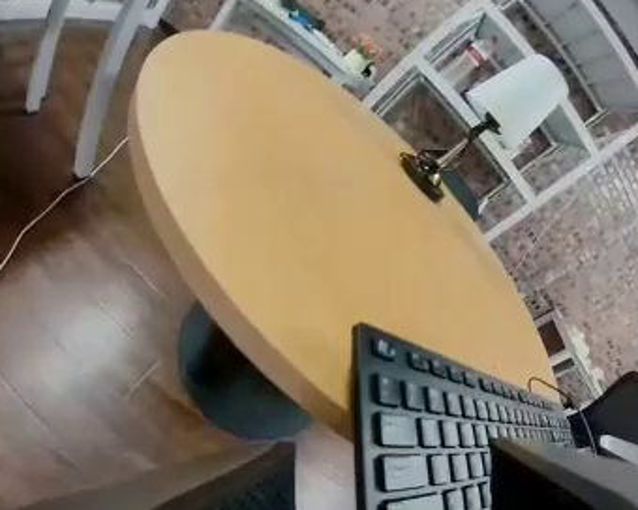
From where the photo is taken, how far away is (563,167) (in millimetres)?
1526

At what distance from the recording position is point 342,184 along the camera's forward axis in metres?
0.330

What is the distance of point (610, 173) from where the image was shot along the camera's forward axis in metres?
1.368

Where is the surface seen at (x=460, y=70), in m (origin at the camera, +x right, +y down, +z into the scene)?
(0.622, -0.927, 1.172)

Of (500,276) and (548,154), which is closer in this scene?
(500,276)

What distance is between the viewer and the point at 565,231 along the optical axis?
1.660m

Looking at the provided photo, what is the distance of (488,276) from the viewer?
0.573 m

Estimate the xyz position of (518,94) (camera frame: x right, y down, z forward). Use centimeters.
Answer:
(36.7, -33.8, 44.6)

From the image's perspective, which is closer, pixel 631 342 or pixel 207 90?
pixel 207 90

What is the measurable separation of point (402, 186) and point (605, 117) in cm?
201.3

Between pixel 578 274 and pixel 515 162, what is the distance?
110.5 cm

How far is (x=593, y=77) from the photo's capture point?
1.120 m

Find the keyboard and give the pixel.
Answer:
(428, 475)

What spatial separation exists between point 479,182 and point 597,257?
1.190 meters

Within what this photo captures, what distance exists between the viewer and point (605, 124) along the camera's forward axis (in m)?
1.285

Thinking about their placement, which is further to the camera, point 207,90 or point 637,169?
point 637,169

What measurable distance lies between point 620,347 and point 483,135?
2.588 metres

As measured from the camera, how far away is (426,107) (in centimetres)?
178.7
